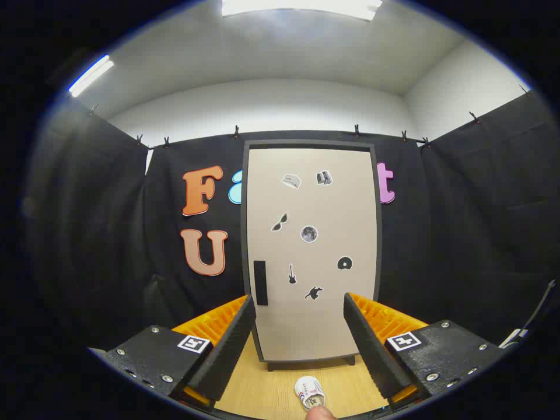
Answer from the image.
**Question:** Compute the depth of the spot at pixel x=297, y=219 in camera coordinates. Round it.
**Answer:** 18 in

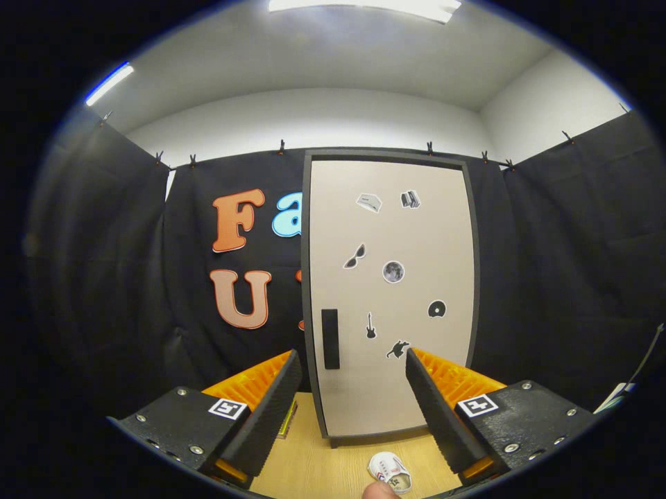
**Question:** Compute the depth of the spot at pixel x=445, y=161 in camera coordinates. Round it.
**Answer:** 17 in

